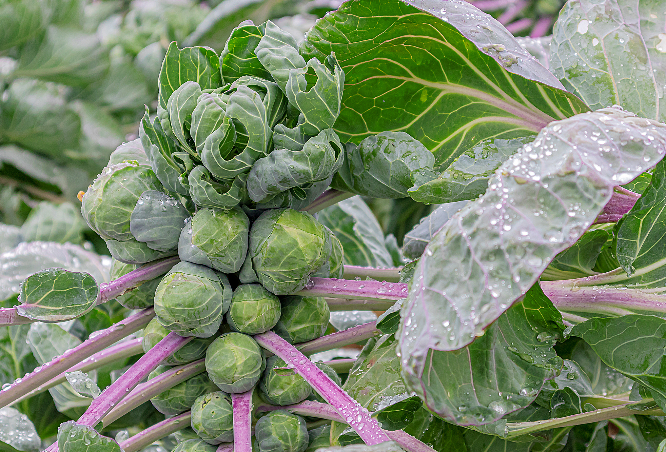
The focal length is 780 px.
For a two-finger grasp, how wide is the brussels sprout at pixel (288,249)? Give it in millimeters.
I'd say 44 mm.
Looking at this photo, what's the depth of the purple stem at pixel (325,388)? Give it in millimeters.
Roughly 409 mm.
Tell me how far it is between the cabbage-like leaf at pixel (465,172) and the brussels sprout at pixel (288,249). Give it in millimeters.
Around 102 mm.
